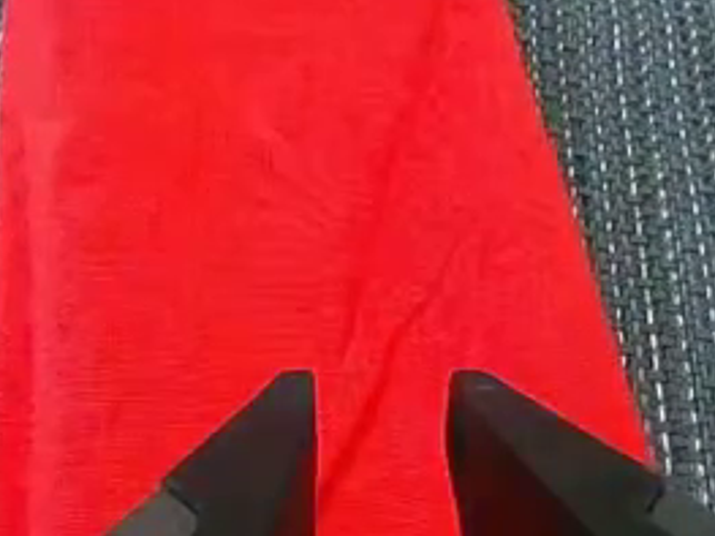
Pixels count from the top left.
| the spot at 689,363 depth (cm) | 18.9 |
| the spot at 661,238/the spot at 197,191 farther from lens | spot at 661,238 |
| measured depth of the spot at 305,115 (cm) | 18.9 |
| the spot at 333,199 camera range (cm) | 18.2 |
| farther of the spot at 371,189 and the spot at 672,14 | spot at 672,14 |
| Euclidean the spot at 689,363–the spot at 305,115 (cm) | 9.6 |
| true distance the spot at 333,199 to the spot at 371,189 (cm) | 0.9 |
